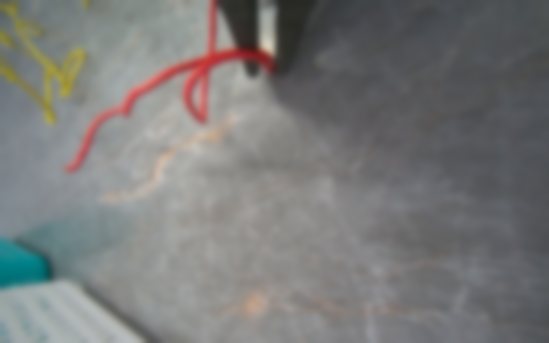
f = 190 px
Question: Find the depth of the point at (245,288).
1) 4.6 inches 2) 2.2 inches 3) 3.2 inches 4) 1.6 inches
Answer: 1

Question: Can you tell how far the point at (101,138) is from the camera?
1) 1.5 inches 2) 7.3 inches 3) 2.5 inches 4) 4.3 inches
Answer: 2

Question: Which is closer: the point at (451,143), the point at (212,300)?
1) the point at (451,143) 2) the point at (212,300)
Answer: 1

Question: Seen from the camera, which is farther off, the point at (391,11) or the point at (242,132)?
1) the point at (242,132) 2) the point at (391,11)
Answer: 1

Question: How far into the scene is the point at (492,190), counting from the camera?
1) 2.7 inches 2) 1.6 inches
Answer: 1

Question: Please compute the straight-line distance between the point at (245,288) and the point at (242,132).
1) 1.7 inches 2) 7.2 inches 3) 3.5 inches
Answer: 3

